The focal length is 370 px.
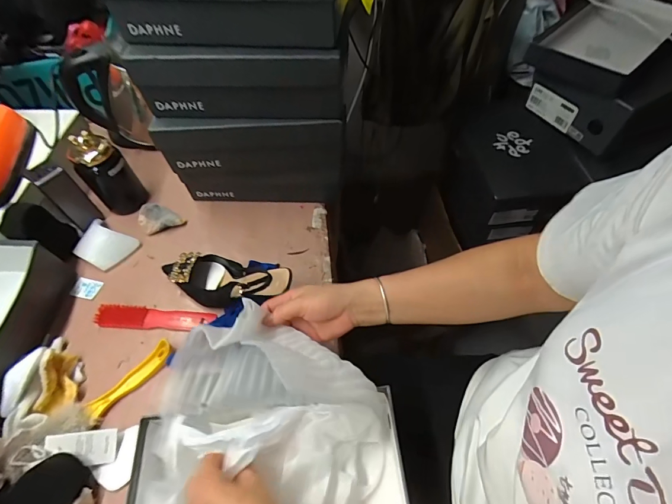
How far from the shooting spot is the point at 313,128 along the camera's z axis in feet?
1.855

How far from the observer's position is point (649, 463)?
0.669 feet

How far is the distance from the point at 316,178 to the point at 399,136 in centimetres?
43.5

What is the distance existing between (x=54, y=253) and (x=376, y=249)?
92.2 cm

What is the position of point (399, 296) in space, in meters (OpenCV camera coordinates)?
(0.076, 0.054, 0.445)

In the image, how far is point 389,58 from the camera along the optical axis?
0.745 m

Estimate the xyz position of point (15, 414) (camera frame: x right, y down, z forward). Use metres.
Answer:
(-0.428, 0.217, 0.495)

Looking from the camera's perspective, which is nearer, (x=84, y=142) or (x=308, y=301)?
(x=308, y=301)

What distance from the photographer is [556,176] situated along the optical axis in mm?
719

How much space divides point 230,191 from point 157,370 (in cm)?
33.2

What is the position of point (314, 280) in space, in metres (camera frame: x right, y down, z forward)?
(-0.037, 0.049, 0.631)

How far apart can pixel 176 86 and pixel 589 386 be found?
1.908 ft

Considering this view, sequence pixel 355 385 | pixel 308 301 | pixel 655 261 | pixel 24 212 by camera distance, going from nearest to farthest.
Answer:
pixel 655 261 → pixel 355 385 → pixel 308 301 → pixel 24 212

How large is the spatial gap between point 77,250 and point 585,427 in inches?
29.13

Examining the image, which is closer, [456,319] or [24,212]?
[456,319]

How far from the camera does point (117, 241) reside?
0.653m

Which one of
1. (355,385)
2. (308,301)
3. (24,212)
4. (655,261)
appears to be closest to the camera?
(655,261)

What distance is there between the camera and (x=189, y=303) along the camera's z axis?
61.0 centimetres

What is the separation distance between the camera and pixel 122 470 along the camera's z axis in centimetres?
48.4

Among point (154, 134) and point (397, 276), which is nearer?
point (397, 276)

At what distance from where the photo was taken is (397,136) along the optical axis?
99.6 centimetres

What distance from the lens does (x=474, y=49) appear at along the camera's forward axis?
2.610 ft

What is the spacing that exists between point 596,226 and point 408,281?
0.205m
